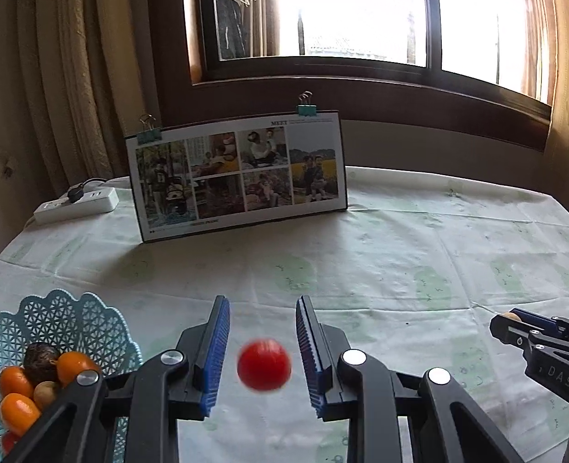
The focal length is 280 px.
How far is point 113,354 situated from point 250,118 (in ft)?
1.02

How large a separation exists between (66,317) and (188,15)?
31.25 inches

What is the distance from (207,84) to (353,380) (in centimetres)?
79.7

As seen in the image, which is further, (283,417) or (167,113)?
(167,113)

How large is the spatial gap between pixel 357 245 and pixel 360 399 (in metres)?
0.29

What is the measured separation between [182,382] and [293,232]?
0.30 meters

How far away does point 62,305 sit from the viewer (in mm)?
192

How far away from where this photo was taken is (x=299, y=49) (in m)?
0.82

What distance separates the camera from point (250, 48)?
0.83 m

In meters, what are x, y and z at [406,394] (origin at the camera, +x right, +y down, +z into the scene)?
(0.037, 0.047, 0.067)

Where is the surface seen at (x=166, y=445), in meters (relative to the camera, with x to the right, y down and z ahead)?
(-0.025, 0.048, 0.045)

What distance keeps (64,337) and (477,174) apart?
1.01 meters

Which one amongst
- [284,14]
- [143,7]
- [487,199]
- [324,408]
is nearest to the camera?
[324,408]

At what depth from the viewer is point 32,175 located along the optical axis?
1.944 ft

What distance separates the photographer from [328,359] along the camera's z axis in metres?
0.08

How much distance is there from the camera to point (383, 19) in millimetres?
692

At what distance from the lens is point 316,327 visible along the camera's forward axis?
97 mm

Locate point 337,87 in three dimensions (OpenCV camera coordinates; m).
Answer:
(0.146, -0.379, 0.668)

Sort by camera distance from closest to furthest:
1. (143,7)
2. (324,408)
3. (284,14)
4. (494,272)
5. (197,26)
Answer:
(324,408) < (494,272) < (143,7) < (197,26) < (284,14)

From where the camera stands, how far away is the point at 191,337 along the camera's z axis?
0.296 feet

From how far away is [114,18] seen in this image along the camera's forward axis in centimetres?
46.9

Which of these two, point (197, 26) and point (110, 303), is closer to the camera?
point (110, 303)

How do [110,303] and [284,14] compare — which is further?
[284,14]
